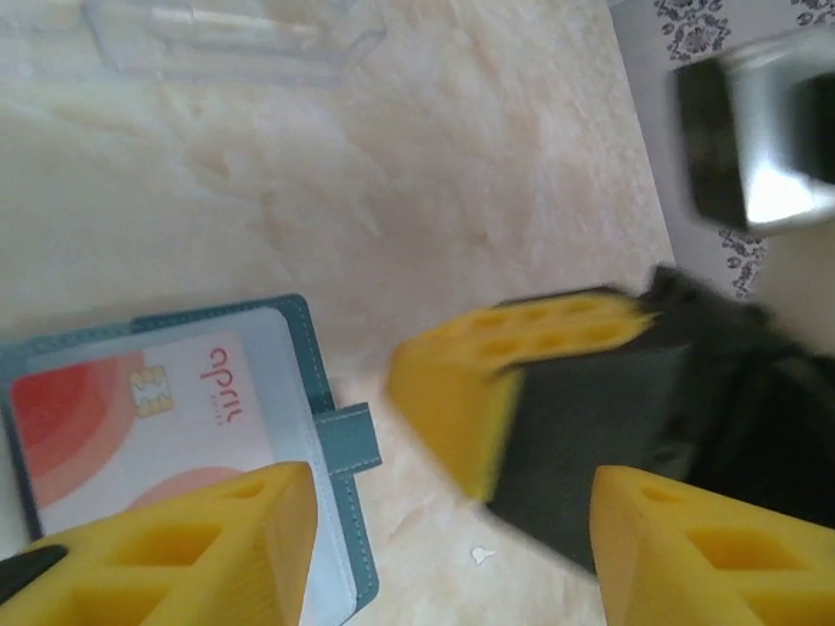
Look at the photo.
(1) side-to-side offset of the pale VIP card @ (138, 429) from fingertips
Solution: Left 7.4 centimeters
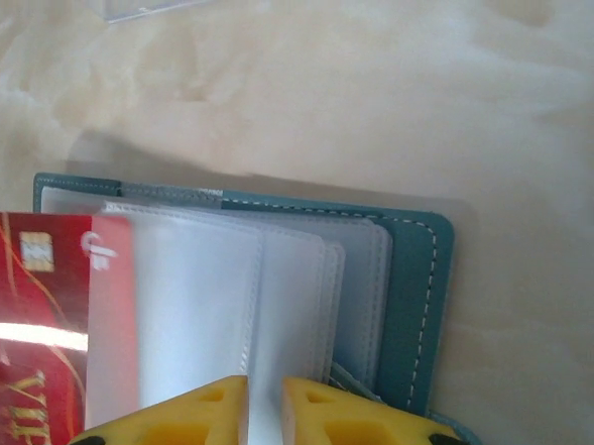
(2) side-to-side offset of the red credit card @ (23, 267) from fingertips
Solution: Left 7.1 centimeters
